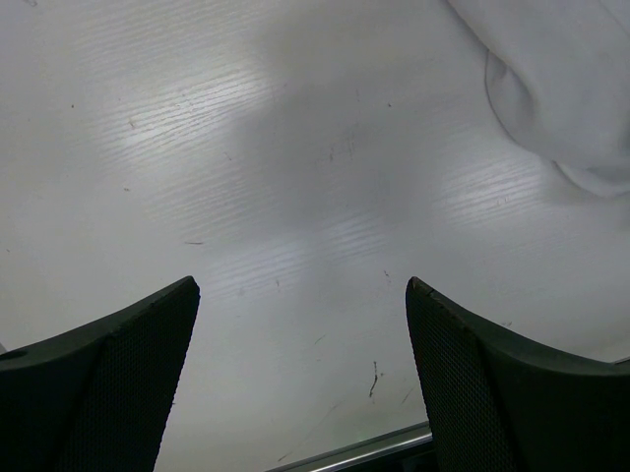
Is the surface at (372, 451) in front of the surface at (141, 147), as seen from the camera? No
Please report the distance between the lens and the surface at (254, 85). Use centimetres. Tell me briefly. The camera is 24 centimeters from the surface at (254, 85).
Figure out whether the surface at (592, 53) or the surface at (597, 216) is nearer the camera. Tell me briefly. The surface at (592, 53) is closest.
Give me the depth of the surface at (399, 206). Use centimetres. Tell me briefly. It's about 28 centimeters away.
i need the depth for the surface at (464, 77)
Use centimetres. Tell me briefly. Roughly 25 centimeters.
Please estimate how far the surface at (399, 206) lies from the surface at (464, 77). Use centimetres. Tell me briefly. 9 centimeters or so.
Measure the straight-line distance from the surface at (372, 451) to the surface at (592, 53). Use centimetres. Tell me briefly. The distance is about 37 centimeters.
